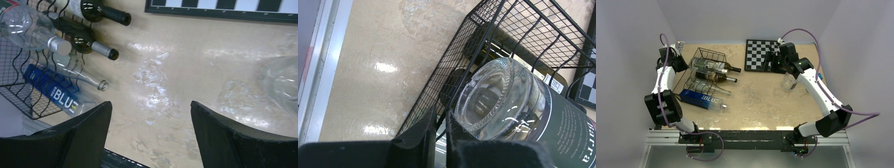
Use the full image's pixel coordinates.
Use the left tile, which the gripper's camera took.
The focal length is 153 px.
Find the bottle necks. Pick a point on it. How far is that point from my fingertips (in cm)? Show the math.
Where the fingertips would meet: pixel (149, 113), depth ≈ 14.8 cm
Bottle necks: pixel (102, 51), depth ≈ 37.4 cm
Ahead = object depth - fingertip depth = 37.4 - 14.8 = 22.6 cm
Right of the fingertips ≈ -12.0 cm
Down from the fingertips ≈ -11.3 cm
Straight-line distance = sqrt(ahead^2 + right^2 + down^2) = sqrt(22.6^2 + (-12.0)^2 + (-11.3)^2) = 28.0 cm
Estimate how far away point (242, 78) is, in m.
0.321
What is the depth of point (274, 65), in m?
0.296
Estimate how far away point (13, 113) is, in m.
0.649
